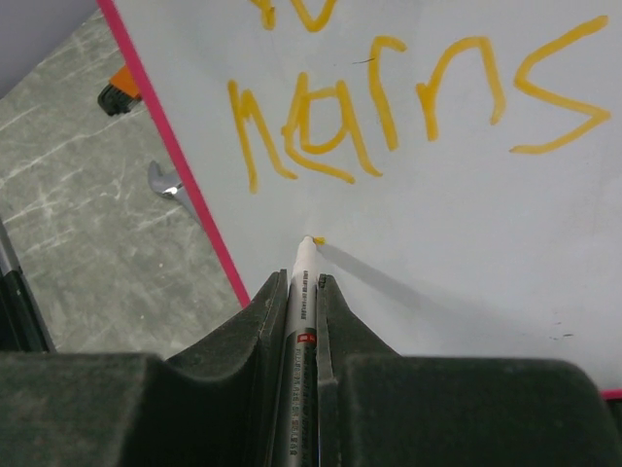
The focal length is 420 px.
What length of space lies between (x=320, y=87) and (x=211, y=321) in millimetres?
220

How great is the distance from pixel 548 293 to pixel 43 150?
49.9 cm

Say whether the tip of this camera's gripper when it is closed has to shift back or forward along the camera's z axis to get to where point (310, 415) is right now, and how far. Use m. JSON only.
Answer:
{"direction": "back", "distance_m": 0.061}

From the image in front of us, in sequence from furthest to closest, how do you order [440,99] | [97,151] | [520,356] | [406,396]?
[97,151] > [520,356] > [440,99] > [406,396]

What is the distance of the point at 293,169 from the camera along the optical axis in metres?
0.18

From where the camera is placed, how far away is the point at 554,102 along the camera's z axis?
151 mm

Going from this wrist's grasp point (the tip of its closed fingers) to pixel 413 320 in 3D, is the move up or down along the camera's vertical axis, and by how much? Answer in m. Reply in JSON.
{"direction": "down", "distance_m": 0.025}

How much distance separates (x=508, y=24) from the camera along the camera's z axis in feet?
0.47

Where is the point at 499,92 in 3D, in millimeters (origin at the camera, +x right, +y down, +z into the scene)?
(69, -51, 152)

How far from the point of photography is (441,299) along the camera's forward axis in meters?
0.20

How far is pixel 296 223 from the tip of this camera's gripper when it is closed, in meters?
0.05

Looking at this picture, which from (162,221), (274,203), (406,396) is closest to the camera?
(406,396)

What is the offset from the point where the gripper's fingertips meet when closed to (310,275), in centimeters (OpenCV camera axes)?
(0.2, -0.3, -0.4)

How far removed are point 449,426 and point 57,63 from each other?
0.61 meters

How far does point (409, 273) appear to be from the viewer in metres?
0.19

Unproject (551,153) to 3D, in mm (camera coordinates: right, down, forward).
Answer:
(92, -31, 159)

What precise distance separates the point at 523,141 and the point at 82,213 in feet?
1.29

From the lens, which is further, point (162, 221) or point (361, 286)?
point (162, 221)

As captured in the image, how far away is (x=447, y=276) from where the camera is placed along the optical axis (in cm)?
19.2

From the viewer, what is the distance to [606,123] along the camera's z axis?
0.15 m

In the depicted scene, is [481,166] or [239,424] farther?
[481,166]

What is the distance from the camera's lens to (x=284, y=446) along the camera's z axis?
8.3 centimetres

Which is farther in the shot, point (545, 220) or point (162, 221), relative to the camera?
point (162, 221)

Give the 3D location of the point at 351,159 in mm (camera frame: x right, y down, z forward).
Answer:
(17, -30, 172)

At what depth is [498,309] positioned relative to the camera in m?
0.20

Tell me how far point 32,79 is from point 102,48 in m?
0.10

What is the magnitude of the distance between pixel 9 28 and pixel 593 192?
2.045ft
